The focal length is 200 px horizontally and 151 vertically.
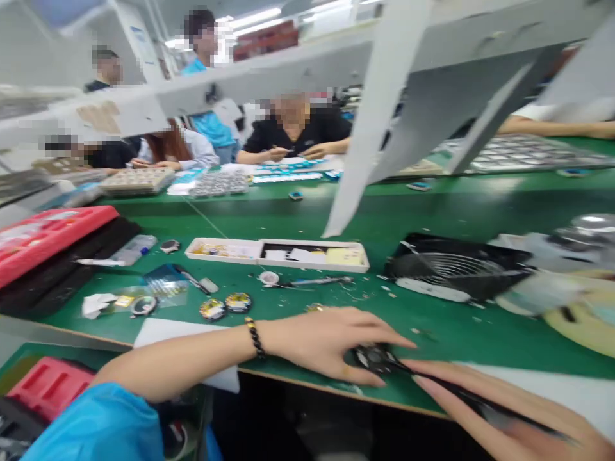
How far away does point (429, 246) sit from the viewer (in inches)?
14.64

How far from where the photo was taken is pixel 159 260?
0.407 m

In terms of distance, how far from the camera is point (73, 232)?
0.946ft

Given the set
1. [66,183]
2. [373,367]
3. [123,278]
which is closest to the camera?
[373,367]

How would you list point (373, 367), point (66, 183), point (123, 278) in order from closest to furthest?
point (373, 367) → point (123, 278) → point (66, 183)

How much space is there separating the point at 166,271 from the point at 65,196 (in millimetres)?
788

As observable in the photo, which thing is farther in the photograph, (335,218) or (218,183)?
(218,183)

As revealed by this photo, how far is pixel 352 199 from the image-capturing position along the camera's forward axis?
299 millimetres

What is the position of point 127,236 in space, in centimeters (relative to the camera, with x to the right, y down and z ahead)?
(-49.8, 2.4, 43.8)

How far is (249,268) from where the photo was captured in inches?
16.40

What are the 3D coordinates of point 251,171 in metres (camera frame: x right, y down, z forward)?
(-0.239, -0.355, 0.875)

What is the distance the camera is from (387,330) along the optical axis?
1.006ft

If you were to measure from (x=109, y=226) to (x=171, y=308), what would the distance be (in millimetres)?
367

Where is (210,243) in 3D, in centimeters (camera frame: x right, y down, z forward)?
(-23.7, 4.5, 46.3)

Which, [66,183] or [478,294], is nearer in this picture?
[478,294]

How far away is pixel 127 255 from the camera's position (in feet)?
1.293

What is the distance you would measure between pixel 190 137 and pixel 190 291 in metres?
1.142

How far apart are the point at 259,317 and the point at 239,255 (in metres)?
0.183

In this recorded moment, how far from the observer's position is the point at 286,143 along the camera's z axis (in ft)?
3.418

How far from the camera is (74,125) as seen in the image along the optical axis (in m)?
0.232

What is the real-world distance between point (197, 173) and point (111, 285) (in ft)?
2.610

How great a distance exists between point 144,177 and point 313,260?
0.889 metres
